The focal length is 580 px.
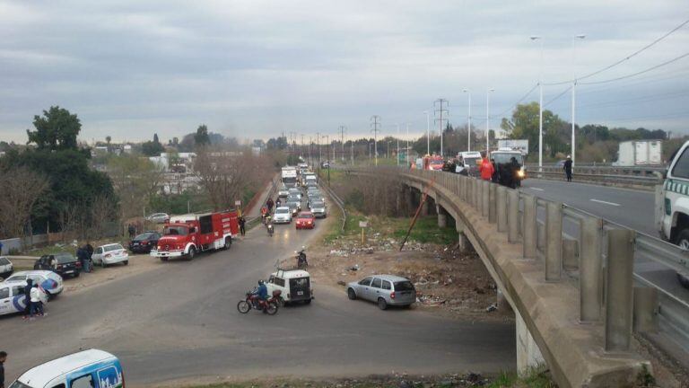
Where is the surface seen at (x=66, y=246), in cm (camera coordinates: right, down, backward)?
(-2084, 394, -4338)

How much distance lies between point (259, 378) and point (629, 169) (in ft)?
76.6

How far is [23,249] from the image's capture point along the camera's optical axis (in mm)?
41875

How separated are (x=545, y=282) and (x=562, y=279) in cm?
21

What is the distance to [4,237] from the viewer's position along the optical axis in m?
43.6

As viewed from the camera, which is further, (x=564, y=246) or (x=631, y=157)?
(x=631, y=157)

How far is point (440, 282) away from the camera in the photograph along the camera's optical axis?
29281mm

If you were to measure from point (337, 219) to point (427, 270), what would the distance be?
87.0ft

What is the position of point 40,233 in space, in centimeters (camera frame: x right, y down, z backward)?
(-2548, 335, -4850)

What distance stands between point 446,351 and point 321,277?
14291 millimetres

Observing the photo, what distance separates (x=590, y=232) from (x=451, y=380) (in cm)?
1010

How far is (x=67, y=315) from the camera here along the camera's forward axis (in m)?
23.1

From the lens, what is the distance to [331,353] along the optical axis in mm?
17578

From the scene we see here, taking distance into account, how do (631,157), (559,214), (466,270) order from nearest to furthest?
(559,214)
(466,270)
(631,157)

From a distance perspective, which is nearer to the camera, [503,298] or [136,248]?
[503,298]

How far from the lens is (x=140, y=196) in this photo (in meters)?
71.8

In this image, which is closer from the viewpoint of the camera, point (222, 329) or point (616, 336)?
point (616, 336)

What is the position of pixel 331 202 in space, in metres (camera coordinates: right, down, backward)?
(-1.71, 1.12, -75.75)

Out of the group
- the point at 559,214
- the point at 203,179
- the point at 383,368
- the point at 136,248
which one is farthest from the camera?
the point at 203,179

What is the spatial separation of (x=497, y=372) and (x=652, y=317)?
11216 mm

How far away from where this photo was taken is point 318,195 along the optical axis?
75875 millimetres

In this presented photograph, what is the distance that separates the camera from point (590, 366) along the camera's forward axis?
15.9 feet

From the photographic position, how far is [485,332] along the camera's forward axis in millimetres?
19953
